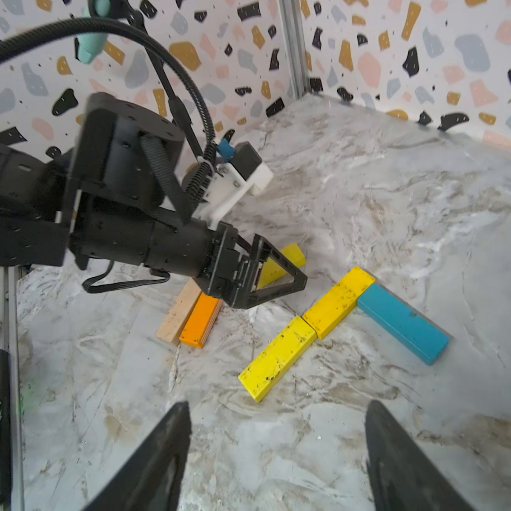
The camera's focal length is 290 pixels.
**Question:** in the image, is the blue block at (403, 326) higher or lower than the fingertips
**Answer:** higher

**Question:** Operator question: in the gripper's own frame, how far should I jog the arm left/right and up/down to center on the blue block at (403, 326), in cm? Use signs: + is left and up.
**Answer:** (-12.5, -10.3)

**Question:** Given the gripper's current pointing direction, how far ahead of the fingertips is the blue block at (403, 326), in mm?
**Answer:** 167

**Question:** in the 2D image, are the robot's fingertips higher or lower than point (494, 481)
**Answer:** higher

